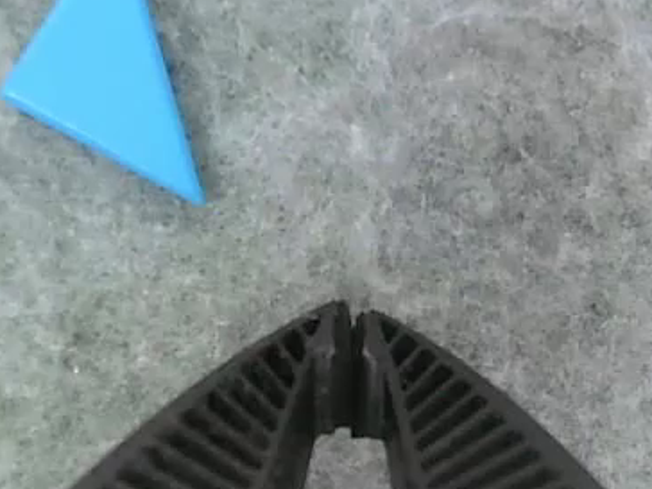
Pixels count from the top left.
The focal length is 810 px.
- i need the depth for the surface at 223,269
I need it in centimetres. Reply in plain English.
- From the look of it, the surface at 223,269 is 14.4 cm from the camera.
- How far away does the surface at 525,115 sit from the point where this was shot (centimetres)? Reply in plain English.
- Looking through the camera, the surface at 525,115 is about 16.2 cm away.
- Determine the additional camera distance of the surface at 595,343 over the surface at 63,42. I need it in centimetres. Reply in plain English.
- The range offset of the surface at 595,343 beyond the surface at 63,42 is 3.5 cm.
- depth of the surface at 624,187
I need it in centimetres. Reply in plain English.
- From the look of it, the surface at 624,187 is 16.8 cm from the camera.
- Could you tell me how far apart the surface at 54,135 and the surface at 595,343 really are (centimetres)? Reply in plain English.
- A string stretched from the surface at 54,135 to the surface at 595,343 would measure 11.0 cm.
